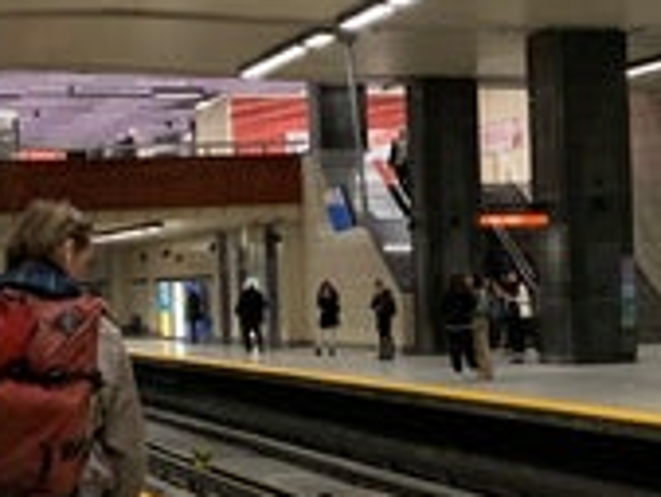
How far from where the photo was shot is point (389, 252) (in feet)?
124

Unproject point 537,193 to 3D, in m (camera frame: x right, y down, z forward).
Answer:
(2.96, -0.79, 27.64)

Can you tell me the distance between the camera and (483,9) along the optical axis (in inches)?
996

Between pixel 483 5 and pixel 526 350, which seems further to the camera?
pixel 526 350

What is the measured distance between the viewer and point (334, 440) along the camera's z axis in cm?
2272

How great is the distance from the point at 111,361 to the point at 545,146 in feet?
77.4

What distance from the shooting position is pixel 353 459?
2149 cm

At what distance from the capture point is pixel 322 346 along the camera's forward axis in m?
37.9

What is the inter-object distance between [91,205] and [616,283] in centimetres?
1758

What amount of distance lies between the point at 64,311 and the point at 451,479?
14201mm

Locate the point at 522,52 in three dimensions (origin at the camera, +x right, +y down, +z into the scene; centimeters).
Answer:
(291, -296, 2946)

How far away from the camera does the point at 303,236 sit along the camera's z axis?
4311 centimetres

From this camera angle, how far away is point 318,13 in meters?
26.0

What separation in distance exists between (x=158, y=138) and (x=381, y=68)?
31.0 meters

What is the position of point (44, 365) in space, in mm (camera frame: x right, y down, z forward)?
(-592, 248, 4162)

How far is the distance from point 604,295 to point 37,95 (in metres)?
26.1

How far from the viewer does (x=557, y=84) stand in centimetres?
2724

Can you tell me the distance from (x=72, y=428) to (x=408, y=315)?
3140 centimetres

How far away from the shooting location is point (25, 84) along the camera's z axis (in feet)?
153
